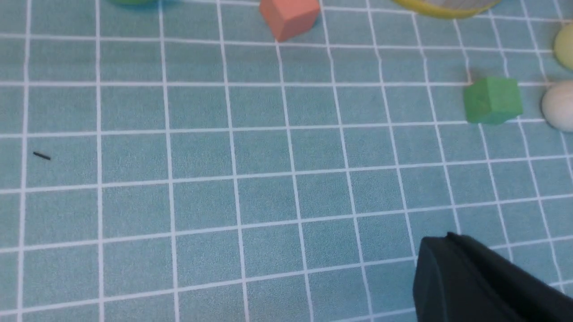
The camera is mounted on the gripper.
Query: Has point [303, 159] got more than 100 mm of space between it and the camera?
Result: yep
Query: Determine whether point [22, 177] is located at a distance greater than 530 mm from the camera.
Result: nope
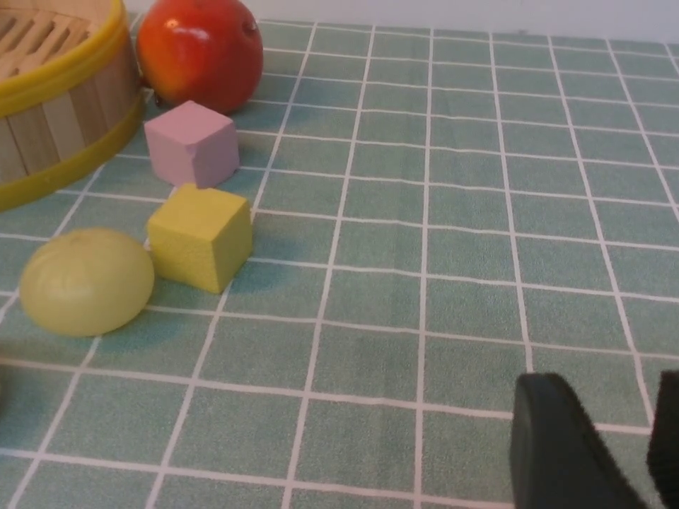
Query: Has point [543, 85] got more than 190 mm of space between it and the camera?
Result: yep
Query: Determine whether point [83, 348] is located at a distance greater than 200 mm from the camera.
Result: yep
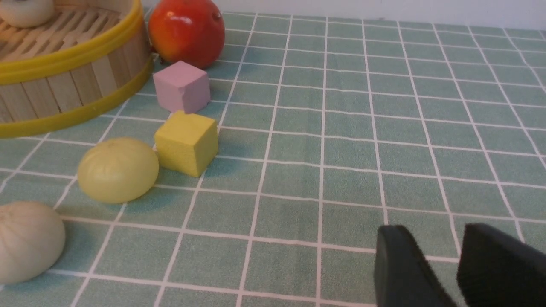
Query: Has point [181, 143] got more than 220 mm of space between it and the camera?
Result: yep
Query: Determine whether point [58, 179] is located at a distance greater than 700 mm from the camera.
Result: nope
